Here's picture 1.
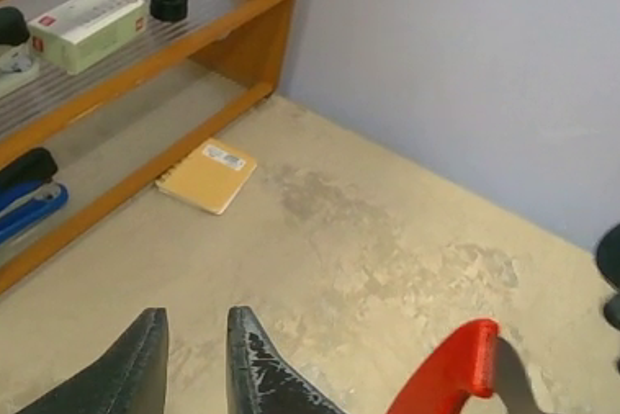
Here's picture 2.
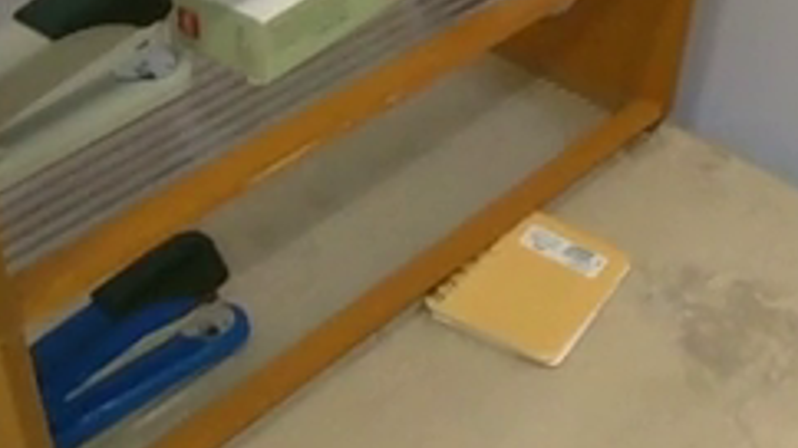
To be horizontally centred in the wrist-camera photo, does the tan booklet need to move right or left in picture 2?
left
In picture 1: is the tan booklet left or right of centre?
left
